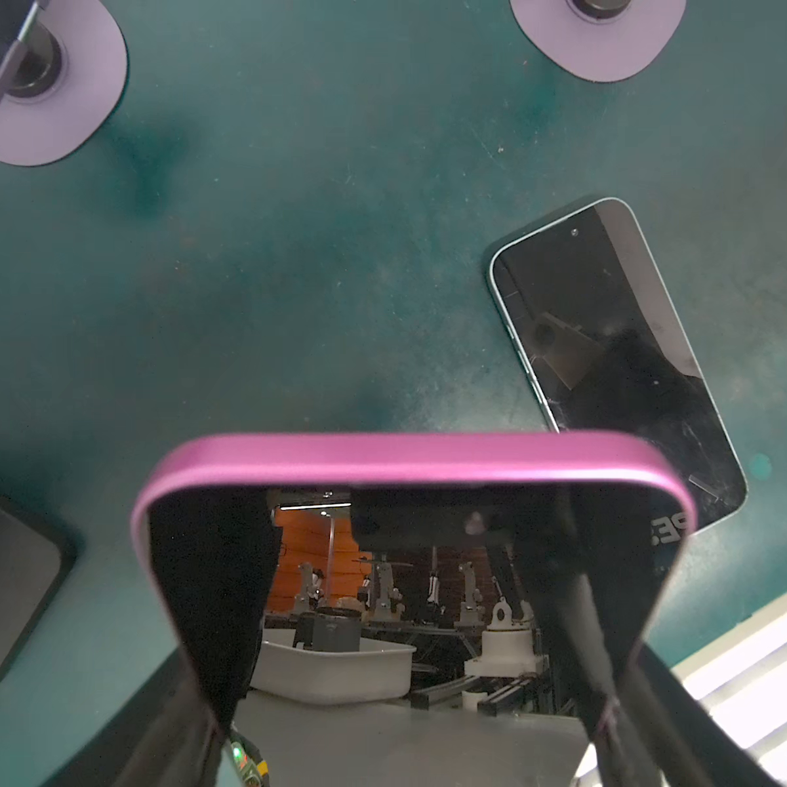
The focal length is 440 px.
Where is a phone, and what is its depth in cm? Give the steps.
Location: (581, 296)
Edges: (543, 409), (690, 346)
Apparent size = √((690 - 543)² + (409 - 346)²) = 160 px
Actual size ≈ 7.3 cm
Distance from the camera = focal length · actual size / apparent size = 440 · 7.3 / 160 = 20.1 cm
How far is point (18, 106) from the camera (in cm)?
19.8
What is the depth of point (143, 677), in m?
0.194
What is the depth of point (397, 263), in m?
0.204
